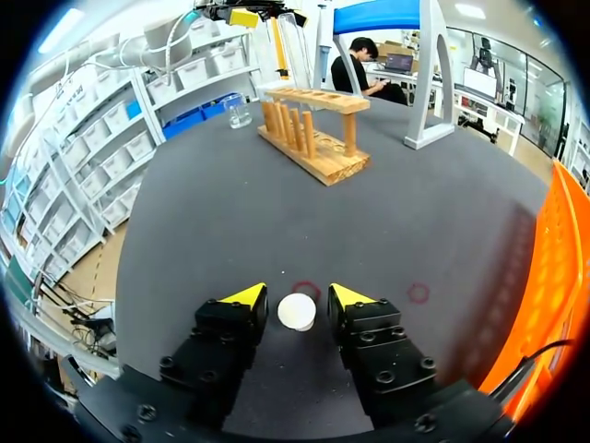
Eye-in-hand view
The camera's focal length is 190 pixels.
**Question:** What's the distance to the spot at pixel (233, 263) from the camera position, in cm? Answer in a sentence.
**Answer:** The camera sees the spot at pixel (233, 263) at a depth of 16.3 centimetres.

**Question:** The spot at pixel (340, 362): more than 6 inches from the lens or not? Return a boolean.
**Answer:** false

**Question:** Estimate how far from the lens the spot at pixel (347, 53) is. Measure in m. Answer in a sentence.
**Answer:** The camera sees the spot at pixel (347, 53) at a depth of 0.363 metres.

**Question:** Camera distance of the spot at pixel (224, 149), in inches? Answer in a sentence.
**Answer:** From the lens, the spot at pixel (224, 149) is about 13.9 inches away.

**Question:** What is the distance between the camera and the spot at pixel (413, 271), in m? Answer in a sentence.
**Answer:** In this image, the depth of the spot at pixel (413, 271) is roughly 0.126 metres.

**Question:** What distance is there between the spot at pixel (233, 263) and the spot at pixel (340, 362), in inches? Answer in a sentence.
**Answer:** A straight line from the spot at pixel (233, 263) to the spot at pixel (340, 362) would be 4.7 inches long.

